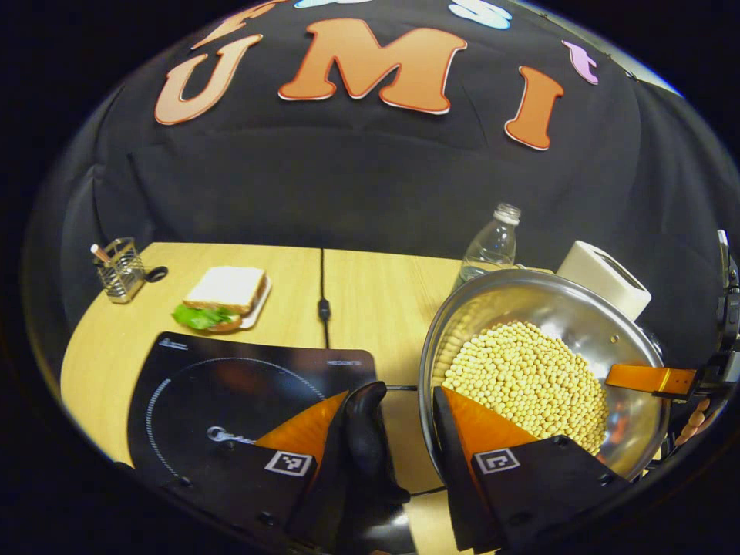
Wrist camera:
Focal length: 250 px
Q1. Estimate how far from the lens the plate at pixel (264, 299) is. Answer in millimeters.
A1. Depth: 361 millimeters.

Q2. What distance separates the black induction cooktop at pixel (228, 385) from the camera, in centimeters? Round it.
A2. Maybe 20 centimeters.

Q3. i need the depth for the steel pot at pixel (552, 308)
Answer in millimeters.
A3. Estimated at 215 millimeters.

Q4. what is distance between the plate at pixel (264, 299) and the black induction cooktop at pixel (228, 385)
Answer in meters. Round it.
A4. Somewhere around 0.18 meters.

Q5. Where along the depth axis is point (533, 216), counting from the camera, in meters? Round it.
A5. Close to 0.56 meters.

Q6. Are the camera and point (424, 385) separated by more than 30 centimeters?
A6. No.

